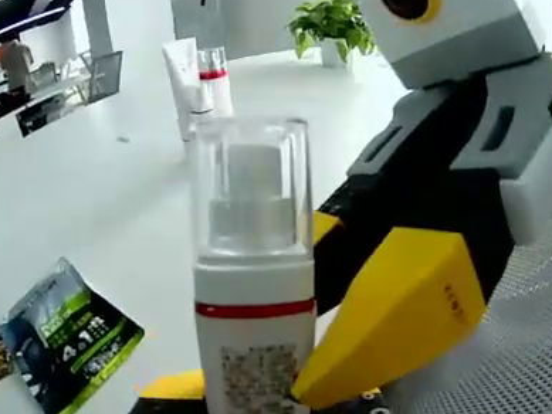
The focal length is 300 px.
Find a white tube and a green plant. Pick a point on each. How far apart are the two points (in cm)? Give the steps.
White tube: at (250, 162), depth ≈ 6.2 cm
Green plant: at (329, 16), depth ≈ 87.9 cm
Difference across the image ≈ 83.7 cm
Depth difference = 87.9 − 6.2 = 81.7 cm
Total distance = √(difference across the image² + depth difference²) = √(83.7² + 81.7²) = 117.0 cm
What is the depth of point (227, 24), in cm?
263.1
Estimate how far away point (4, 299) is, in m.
0.246
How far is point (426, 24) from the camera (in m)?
0.078
